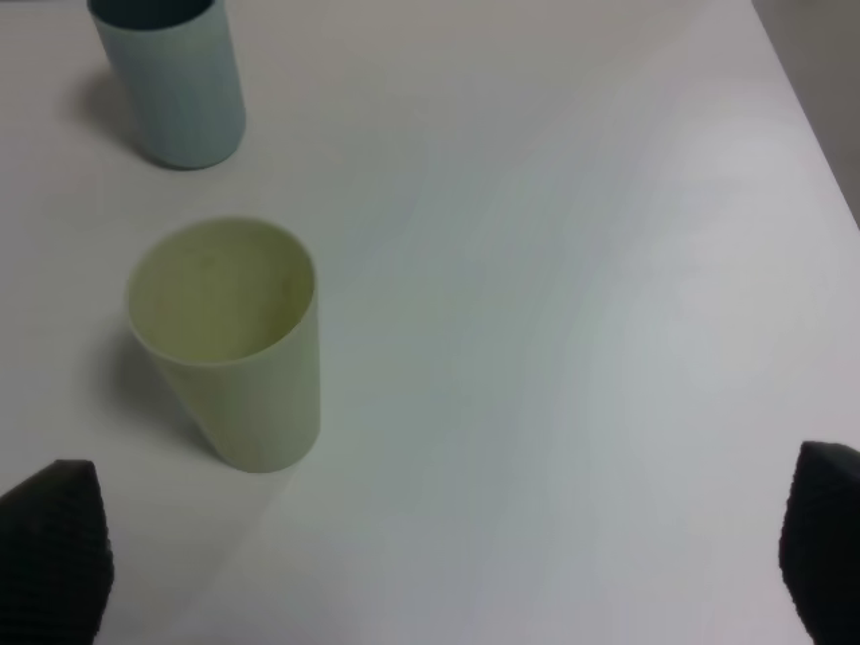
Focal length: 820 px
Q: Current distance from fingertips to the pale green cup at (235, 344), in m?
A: The pale green cup at (235, 344) is 0.285 m away.
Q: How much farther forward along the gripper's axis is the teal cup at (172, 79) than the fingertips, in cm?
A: It's 36.9 cm.
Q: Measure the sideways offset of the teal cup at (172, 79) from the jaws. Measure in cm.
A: Roughly 13.2 cm left.
